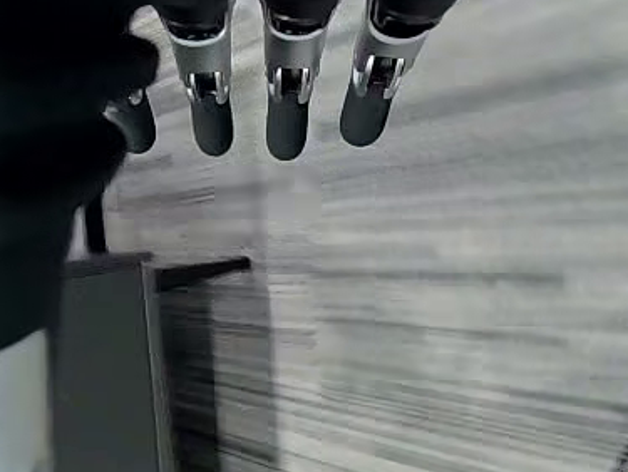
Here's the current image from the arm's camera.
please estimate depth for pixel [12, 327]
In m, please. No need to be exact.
Around 0.06 meters

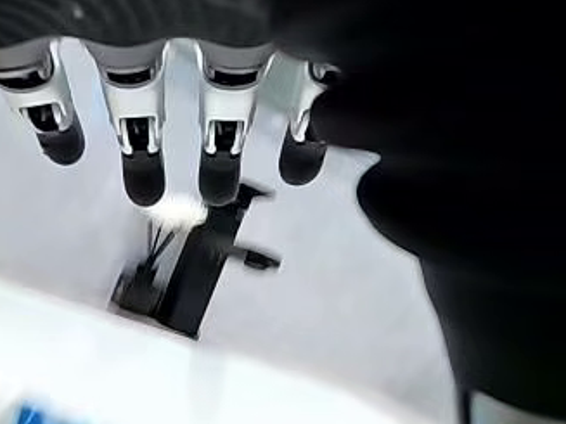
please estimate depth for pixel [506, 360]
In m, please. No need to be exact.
Around 0.07 meters

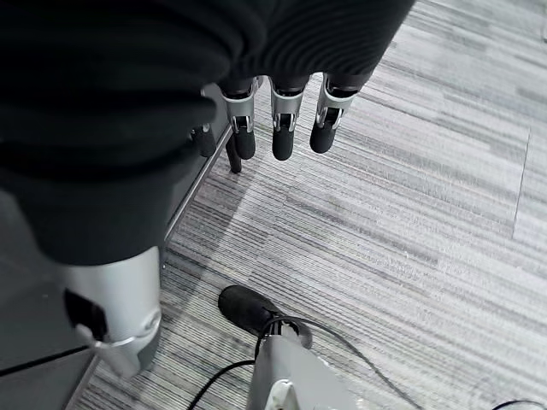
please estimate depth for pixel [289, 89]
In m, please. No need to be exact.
Around 0.14 meters

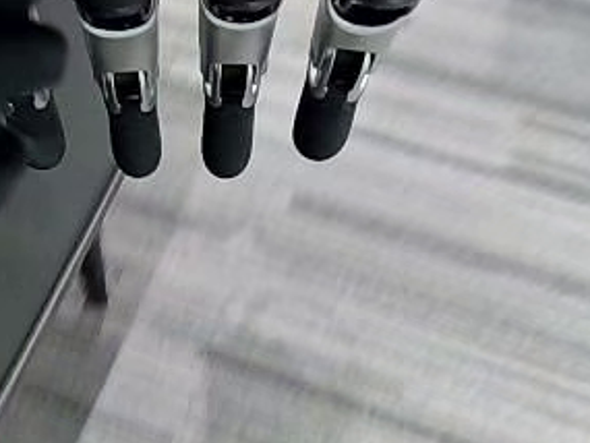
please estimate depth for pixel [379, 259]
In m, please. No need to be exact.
Around 0.74 meters

